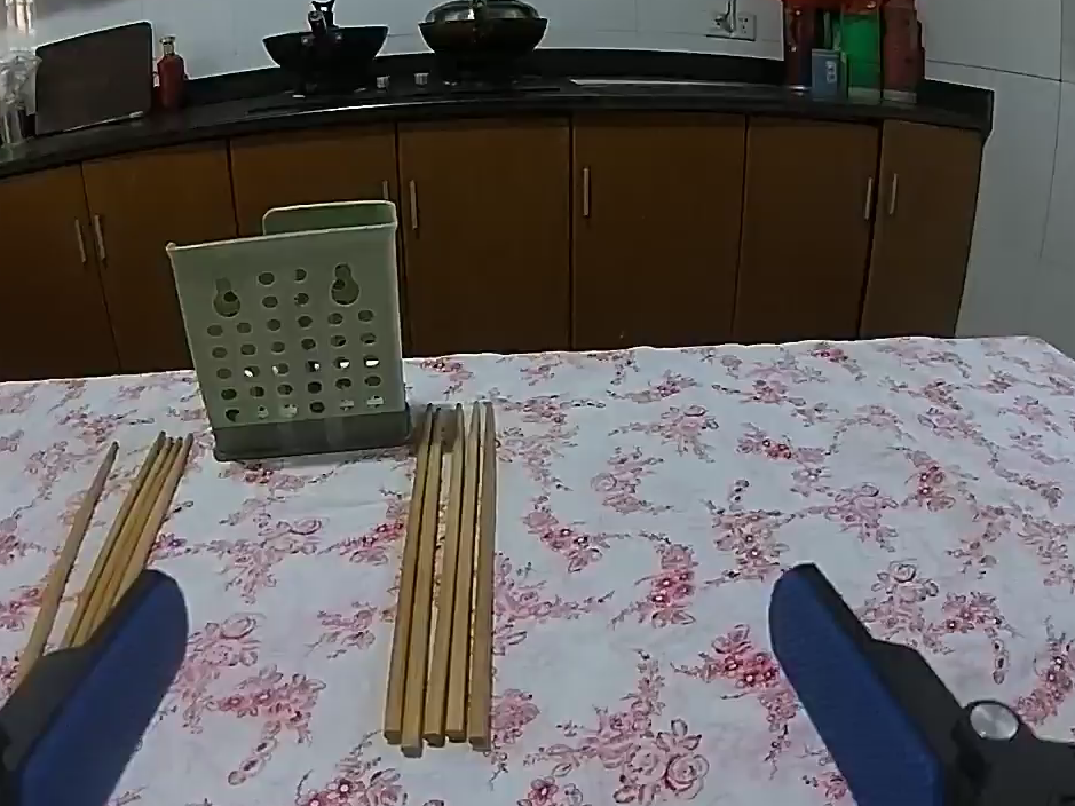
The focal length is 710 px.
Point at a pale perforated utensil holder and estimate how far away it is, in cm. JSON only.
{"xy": [292, 309], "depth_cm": 38.7}
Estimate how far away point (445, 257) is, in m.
1.55
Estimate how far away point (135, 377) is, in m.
0.54
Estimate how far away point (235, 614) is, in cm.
30.2
